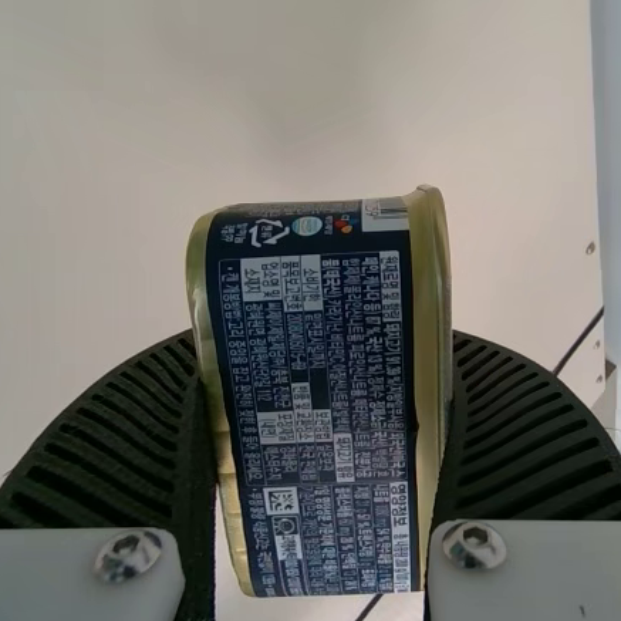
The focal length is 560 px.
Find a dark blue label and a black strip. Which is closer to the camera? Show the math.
Dark blue label: pixel (311, 277), depth: about 10.4 cm
Black strip: pixel (598, 316), depth: about 79.1 cm
Compare the depths: 10.4 < 79.1
Answer: dark blue label
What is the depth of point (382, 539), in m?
0.12
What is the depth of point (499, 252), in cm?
49.7
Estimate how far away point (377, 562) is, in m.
0.12
